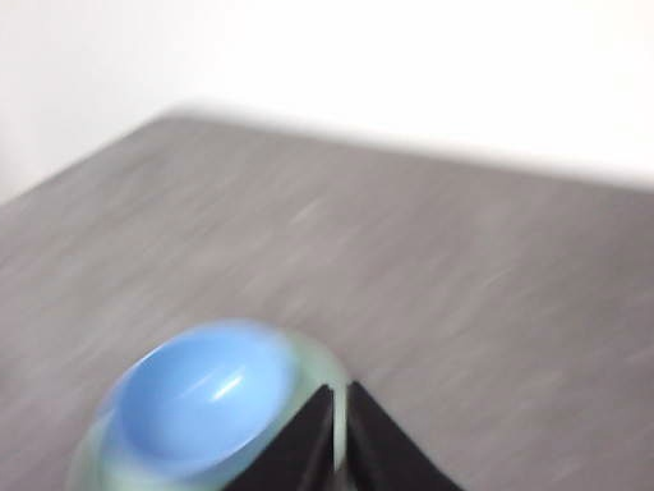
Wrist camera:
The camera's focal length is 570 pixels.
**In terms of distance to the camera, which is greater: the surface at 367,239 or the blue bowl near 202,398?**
The surface at 367,239.

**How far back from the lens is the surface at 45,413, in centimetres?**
51.0 cm.

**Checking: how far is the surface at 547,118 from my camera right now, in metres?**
0.695 m.

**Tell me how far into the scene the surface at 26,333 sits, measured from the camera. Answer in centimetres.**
60.2 cm.

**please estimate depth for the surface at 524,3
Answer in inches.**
25.1 in.

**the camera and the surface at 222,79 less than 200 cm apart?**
Yes.

